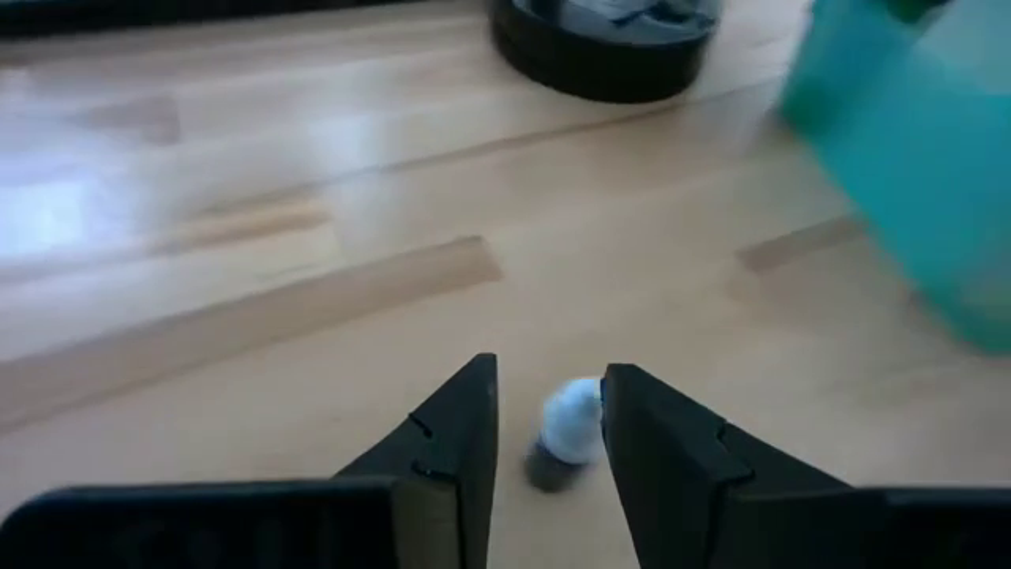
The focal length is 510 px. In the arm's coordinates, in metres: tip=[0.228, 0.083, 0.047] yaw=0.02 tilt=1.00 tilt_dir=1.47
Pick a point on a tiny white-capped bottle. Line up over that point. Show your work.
Tiny white-capped bottle: pixel (564, 437)
Where the gripper would land: (509, 459)
Error right in the image ≈ 0.011 m
Error up in the image ≈ 0.000 m
Image right, in the arm's axes = (cos(yaw), sin(yaw)) = (cos(0.02), sin(0.02)) = (1.000, 0.020)
Image up, in the arm's axes = (-sin(yaw), cos(yaw)) = (-0.020, 1.000)
Move = error right × image right + error up × image up = 0.011 × (1.000, 0.020) + 0.000 × (-0.020, 1.000) = (0.011, 0.000) m
Goal = tip + move = (0.228, 0.083) + (0.011, 0.000) = (0.239, 0.083) m
Length of the move = √(0.011² + 0.000²) = 0.011 m
Lined up before the move (within 0.02 m)? 0.011 < 0.02, so yes
